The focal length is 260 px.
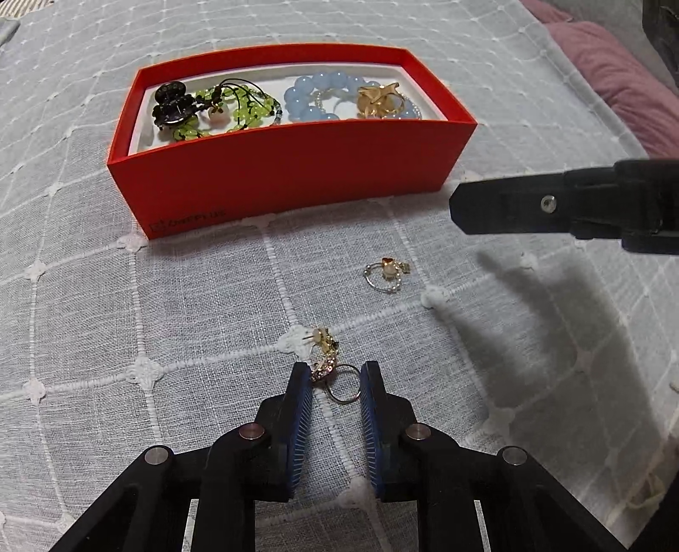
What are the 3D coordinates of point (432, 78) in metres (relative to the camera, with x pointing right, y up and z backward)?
(0.057, 0.128, -0.157)

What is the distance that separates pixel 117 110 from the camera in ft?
0.61

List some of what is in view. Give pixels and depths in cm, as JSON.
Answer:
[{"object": "gold-toned earring", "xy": [328, 353], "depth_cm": 13.0}, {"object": "red box", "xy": [289, 170], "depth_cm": 13.5}, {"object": "bedspread", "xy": [127, 340], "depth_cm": 11.5}]

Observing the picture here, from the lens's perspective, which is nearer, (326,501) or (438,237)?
(326,501)

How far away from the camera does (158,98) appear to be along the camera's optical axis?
0.373ft

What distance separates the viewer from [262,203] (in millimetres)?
151

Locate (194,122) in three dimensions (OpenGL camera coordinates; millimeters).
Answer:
(-72, 81, -128)

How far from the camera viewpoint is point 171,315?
0.12m

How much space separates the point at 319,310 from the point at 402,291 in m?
0.04

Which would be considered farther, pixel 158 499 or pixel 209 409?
pixel 209 409

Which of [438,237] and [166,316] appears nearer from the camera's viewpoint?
[166,316]

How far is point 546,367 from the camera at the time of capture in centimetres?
13.7

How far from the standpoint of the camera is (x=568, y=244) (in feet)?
0.60

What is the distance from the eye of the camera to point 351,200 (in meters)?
0.17

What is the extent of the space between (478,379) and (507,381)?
0.058ft

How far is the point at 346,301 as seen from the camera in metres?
0.14

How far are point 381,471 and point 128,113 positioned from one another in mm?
185

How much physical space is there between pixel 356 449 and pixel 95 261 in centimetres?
15.8
